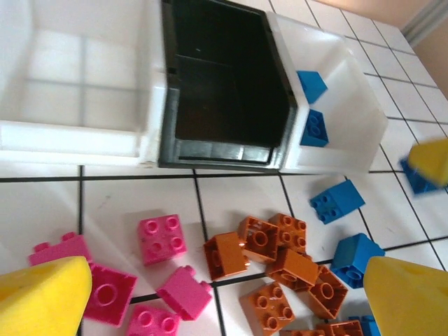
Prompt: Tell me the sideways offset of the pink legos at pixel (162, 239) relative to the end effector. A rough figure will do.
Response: Left 5 centimeters.

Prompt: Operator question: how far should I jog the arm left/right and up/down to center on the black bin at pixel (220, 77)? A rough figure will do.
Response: Left 1 centimeter, up 2 centimeters.

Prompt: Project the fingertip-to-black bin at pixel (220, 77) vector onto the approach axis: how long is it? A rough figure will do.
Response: About 29 centimeters.

